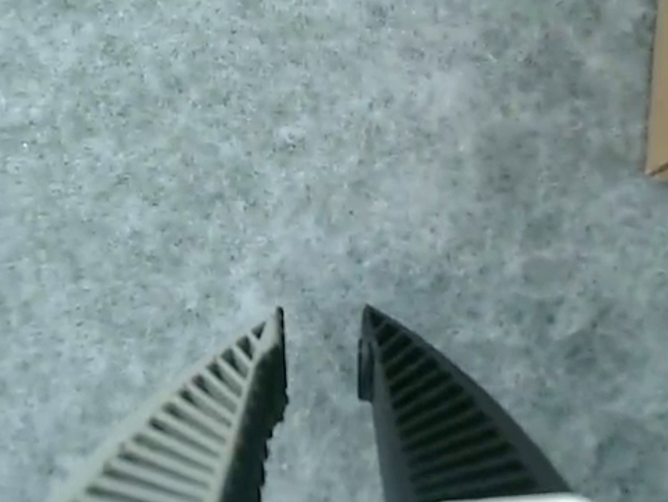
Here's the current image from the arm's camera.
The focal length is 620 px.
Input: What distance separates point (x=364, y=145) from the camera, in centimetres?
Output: 16.3 cm.
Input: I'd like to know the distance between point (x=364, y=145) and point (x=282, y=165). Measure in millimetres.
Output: 22 mm.
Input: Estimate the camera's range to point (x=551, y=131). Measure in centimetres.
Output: 16.5 cm.
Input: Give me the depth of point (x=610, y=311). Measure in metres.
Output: 0.158 m.
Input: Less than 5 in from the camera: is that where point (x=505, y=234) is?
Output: Nope.
